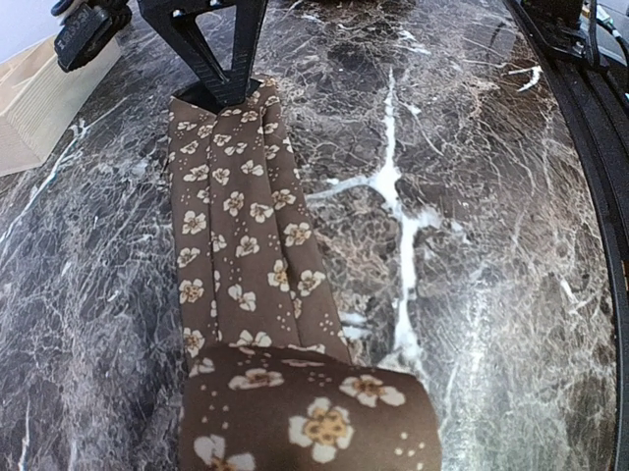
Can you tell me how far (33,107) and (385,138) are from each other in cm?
24.2

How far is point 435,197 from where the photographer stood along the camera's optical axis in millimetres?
140

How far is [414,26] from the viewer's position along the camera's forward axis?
9.20 inches

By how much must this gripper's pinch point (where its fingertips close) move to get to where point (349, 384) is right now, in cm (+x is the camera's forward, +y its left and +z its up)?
(-3.6, -0.5, 2.7)

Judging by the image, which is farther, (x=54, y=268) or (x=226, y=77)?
(x=226, y=77)

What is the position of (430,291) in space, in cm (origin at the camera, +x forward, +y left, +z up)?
(11.8, -4.6, -2.0)

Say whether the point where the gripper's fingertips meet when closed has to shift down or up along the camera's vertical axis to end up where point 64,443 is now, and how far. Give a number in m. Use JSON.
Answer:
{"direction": "down", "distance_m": 0.032}

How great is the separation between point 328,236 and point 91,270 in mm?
114

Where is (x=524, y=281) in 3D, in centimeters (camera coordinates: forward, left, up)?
(11.4, -8.7, -1.8)

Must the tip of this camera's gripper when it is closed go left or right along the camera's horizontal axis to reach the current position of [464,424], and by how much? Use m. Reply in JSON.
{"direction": "right", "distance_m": 0.039}

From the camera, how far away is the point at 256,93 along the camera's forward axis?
186 millimetres

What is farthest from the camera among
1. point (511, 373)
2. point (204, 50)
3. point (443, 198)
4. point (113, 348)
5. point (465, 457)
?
point (204, 50)

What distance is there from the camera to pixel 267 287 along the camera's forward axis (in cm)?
12.0

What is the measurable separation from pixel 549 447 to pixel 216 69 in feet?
0.778

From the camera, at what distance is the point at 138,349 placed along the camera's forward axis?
117 millimetres

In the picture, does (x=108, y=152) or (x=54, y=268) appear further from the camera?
(x=108, y=152)

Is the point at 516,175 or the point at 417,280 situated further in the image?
the point at 516,175

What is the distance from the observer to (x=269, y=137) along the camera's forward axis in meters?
0.164

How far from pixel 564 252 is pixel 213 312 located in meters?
0.149

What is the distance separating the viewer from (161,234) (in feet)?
0.480

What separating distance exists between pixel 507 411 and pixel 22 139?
0.308m

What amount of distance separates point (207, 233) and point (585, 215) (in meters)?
0.178

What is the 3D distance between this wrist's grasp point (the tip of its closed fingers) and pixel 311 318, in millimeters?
34

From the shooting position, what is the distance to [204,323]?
11.8 centimetres

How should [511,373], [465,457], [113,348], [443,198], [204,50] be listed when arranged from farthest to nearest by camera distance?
[204,50]
[443,198]
[113,348]
[511,373]
[465,457]

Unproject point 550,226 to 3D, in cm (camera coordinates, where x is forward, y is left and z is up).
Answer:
(12.5, -11.1, 0.5)

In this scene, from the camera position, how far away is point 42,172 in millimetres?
190
